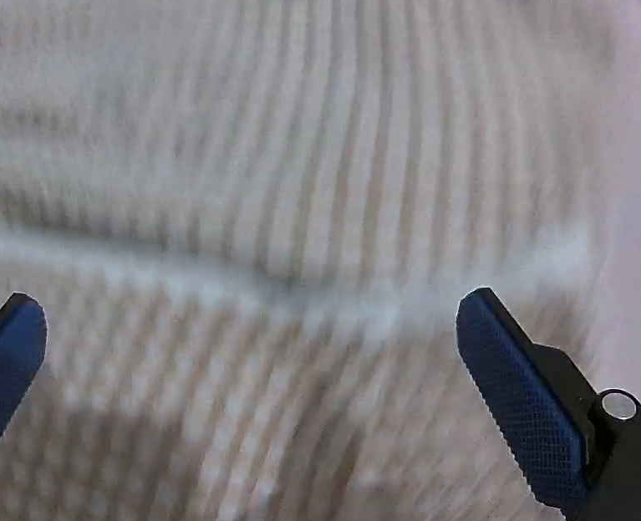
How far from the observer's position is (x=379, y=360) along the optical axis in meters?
0.180

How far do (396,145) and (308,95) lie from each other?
0.049 m

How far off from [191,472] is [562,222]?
6.54 inches

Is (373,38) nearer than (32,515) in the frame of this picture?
No

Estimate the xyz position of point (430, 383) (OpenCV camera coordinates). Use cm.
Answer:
(4.1, 4.6, 18.3)

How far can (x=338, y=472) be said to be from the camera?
0.174 m

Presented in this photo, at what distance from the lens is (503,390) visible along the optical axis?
9.5cm

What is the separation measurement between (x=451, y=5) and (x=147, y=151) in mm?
170

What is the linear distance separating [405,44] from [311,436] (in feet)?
0.581

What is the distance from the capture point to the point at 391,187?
0.200 m

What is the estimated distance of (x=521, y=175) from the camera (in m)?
0.196

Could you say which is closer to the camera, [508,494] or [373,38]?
[508,494]

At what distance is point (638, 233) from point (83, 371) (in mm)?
235

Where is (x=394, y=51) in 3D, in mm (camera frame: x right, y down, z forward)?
(37, -97, 227)

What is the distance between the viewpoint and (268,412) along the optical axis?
0.597 feet

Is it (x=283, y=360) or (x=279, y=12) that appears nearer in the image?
(x=283, y=360)

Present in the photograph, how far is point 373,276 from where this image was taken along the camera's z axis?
18.9 centimetres

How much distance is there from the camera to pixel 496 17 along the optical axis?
229 millimetres

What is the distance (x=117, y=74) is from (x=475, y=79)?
0.179 m

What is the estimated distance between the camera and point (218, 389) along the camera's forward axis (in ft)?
0.607

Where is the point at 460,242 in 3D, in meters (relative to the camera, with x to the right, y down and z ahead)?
(0.053, -0.006, 0.190)
